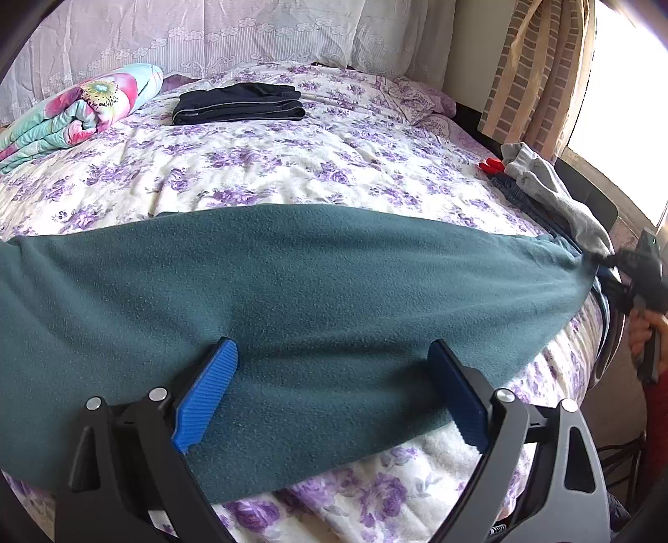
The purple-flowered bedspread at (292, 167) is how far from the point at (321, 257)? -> 154 millimetres
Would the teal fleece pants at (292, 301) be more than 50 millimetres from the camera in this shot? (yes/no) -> Yes
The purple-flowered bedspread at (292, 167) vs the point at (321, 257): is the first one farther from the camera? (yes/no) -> Yes
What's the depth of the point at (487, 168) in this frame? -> 492 millimetres
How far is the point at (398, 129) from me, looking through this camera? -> 608 millimetres
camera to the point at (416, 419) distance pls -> 89 millimetres
